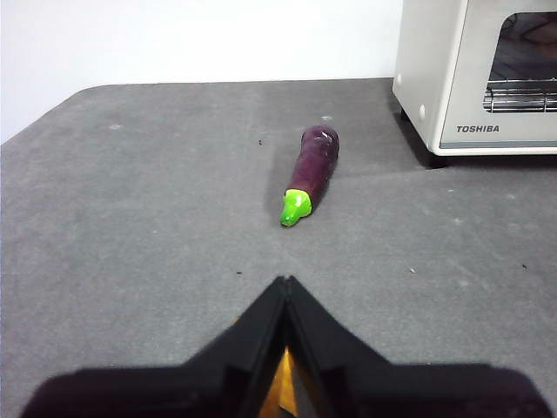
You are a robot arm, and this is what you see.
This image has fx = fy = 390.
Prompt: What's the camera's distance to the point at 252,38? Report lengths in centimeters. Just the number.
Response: 71.3

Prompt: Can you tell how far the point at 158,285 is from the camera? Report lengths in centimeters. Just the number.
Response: 30.2

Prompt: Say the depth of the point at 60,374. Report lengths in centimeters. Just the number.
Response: 24.2

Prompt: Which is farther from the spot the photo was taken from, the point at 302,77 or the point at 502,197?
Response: point at 302,77

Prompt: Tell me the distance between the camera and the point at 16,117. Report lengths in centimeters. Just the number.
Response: 78.1

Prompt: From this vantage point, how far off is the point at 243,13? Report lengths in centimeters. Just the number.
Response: 68.9

